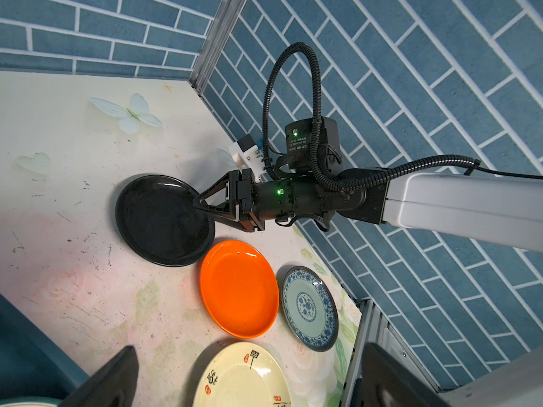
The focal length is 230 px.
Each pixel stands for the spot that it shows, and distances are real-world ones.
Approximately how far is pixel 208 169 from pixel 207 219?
0.425 ft

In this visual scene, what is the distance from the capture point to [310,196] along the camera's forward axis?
0.986 feet

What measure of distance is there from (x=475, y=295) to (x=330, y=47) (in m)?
0.561

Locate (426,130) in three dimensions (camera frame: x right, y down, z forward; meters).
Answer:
(0.280, -0.122, 0.462)

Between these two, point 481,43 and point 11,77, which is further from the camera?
point 481,43

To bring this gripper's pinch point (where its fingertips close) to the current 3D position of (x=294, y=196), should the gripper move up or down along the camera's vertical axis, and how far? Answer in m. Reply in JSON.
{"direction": "up", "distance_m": 0.064}

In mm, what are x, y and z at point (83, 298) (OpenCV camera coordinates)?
(-215, 101, 233)

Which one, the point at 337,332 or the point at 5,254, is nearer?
the point at 5,254

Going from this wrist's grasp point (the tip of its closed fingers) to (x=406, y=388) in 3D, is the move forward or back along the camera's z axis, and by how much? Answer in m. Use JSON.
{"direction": "back", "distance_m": 0.022}

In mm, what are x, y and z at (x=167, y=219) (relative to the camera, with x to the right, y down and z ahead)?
(-168, 25, 349)

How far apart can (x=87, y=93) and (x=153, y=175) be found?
18.4 cm

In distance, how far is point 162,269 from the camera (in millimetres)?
308

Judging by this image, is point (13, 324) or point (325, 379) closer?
point (13, 324)

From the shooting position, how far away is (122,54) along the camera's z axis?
1.472 feet

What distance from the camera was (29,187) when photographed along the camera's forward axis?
0.831 feet

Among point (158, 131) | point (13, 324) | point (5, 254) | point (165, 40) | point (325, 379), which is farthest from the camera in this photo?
point (165, 40)

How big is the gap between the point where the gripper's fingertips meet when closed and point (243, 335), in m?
0.269

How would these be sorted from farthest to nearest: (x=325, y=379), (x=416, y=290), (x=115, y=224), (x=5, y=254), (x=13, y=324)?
(x=416, y=290) → (x=325, y=379) → (x=115, y=224) → (x=5, y=254) → (x=13, y=324)

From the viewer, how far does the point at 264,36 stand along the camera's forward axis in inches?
21.44

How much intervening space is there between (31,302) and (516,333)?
815mm

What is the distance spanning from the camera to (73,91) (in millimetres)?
361

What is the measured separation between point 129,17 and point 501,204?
579 millimetres

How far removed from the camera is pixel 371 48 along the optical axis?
0.463 meters

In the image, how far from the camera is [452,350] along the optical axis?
0.568m

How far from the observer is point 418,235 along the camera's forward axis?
524 mm

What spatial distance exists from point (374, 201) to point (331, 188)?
0.047m

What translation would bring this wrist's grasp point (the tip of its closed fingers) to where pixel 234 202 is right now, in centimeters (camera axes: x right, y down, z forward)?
(-4.2, -5.7, 22.2)
